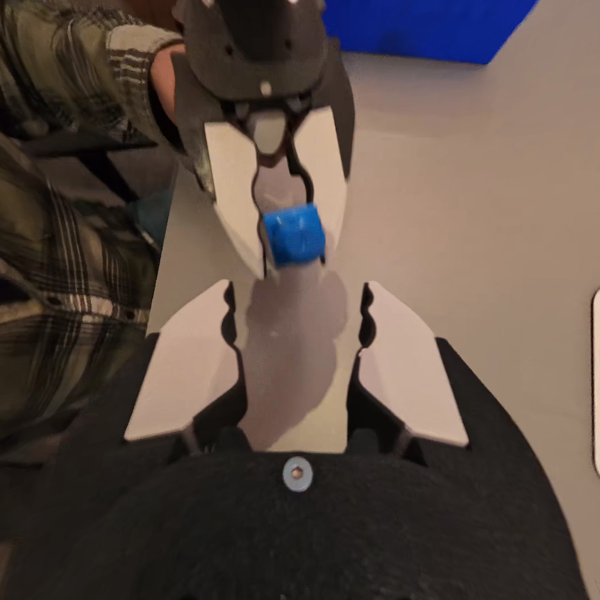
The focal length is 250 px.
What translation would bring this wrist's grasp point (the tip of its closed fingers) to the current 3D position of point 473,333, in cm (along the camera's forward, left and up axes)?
(15.3, -20.5, -4.9)

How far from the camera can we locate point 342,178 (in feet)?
0.52

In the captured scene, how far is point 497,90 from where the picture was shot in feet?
1.10

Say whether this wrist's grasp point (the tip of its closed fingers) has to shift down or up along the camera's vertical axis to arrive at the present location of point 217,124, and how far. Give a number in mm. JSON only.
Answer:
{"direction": "up", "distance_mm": 87}

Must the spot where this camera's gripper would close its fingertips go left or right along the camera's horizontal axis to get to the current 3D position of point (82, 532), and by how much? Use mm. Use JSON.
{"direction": "left", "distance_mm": 38}

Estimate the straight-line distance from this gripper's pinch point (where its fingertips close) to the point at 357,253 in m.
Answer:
0.19

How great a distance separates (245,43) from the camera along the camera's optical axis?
128 millimetres

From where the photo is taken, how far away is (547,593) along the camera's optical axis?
3.9cm

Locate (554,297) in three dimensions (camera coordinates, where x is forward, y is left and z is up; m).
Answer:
(0.297, -0.301, 0.002)

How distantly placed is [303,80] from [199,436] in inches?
6.79

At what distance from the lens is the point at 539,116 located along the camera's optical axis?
1.077 ft

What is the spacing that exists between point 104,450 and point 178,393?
0.059ft

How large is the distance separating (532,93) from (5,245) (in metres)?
0.63

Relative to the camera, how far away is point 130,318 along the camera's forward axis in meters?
0.38

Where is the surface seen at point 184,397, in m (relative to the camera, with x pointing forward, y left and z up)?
(0.068, 0.031, -0.026)

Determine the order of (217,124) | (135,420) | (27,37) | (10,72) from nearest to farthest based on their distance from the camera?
(135,420) < (217,124) < (27,37) < (10,72)

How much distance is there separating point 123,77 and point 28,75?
0.497 ft

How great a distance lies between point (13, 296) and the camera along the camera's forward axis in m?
0.24

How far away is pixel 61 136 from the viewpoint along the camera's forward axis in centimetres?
41.3

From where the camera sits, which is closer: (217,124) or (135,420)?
(135,420)

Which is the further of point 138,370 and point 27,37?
point 27,37

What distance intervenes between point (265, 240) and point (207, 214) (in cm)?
11.3

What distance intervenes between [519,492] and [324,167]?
16.1 cm

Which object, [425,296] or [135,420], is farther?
[425,296]

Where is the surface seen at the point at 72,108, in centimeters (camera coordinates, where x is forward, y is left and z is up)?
(25.6, 23.1, 19.4)

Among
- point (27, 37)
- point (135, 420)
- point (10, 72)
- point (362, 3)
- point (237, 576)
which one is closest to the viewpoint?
point (237, 576)

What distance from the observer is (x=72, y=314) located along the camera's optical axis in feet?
0.95
